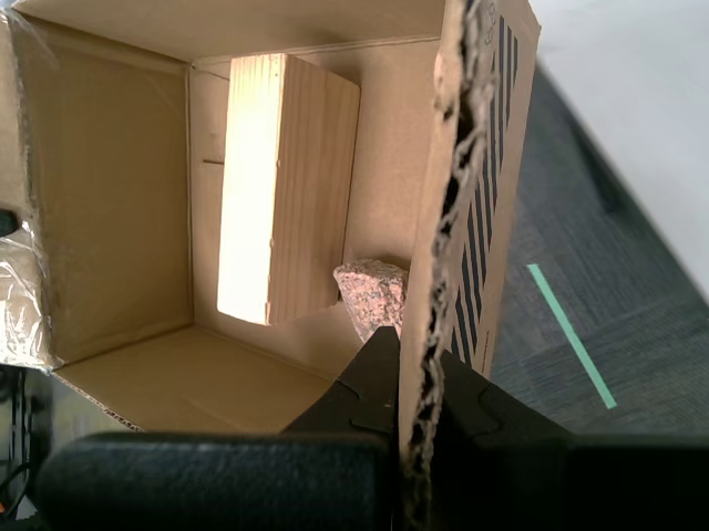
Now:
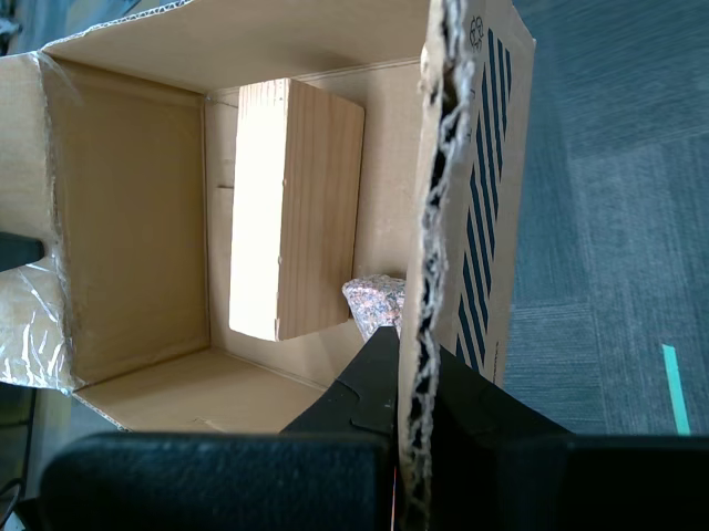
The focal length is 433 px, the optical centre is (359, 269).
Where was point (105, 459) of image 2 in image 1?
on the gripper
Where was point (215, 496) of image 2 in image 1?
on the gripper
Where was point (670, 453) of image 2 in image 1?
on the gripper
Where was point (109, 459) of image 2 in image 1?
on the gripper
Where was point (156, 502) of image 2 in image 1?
on the gripper
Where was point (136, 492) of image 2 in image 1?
on the gripper
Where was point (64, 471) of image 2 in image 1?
on the gripper
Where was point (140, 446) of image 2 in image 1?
on the gripper
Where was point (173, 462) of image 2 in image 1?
on the gripper
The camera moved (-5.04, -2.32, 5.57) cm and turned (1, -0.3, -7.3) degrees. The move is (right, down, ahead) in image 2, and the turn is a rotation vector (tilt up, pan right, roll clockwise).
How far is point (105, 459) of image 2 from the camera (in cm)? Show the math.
Match in image 1: it moves with the camera, so can't triangulate
Estimated depth ≈ 3.5 cm
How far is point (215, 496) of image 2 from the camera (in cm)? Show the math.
Match in image 1: it moves with the camera, so can't triangulate
Estimated depth ≈ 3.7 cm
